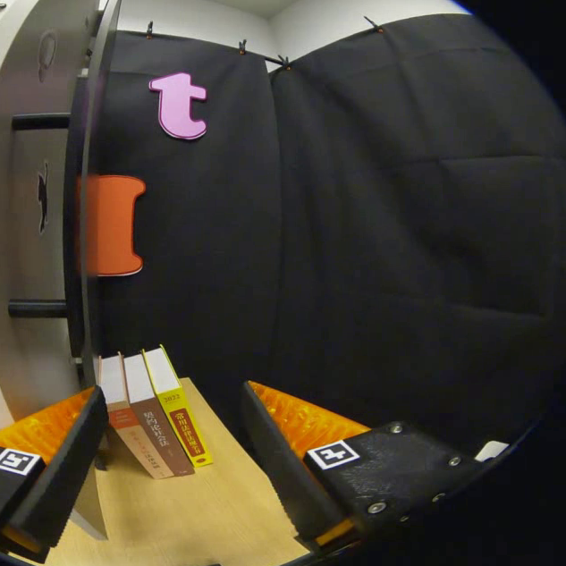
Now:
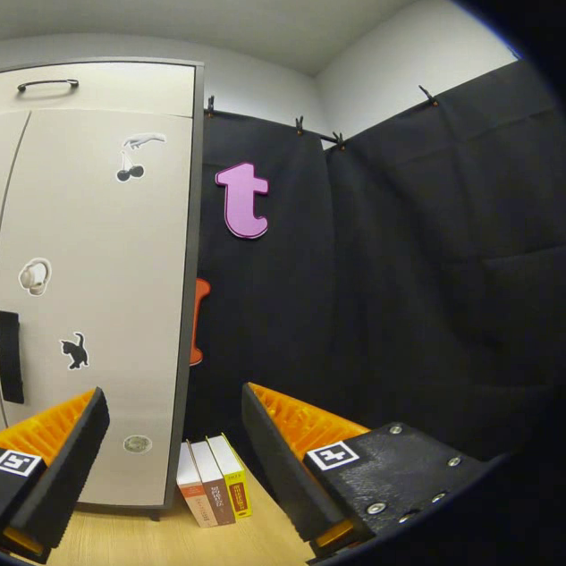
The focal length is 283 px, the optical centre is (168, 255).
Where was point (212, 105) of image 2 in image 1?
[151, 29]
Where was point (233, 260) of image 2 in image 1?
[169, 160]
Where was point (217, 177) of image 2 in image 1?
[151, 84]
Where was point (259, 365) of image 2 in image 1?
[203, 274]
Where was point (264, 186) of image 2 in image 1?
[201, 93]
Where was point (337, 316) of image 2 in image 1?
[287, 227]
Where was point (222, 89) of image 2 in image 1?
[166, 19]
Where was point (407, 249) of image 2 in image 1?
[360, 154]
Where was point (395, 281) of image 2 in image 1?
[350, 187]
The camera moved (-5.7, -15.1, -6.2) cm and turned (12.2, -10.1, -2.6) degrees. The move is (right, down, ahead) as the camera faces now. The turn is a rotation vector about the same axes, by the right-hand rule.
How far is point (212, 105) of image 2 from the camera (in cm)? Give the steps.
Same point in image 1: (151, 29)
Lens distortion: too large to triangulate
Depth ~ 102.1 cm
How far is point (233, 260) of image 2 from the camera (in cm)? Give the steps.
Same point in image 1: (169, 160)
Lens distortion: too large to triangulate
Depth ~ 85.2 cm
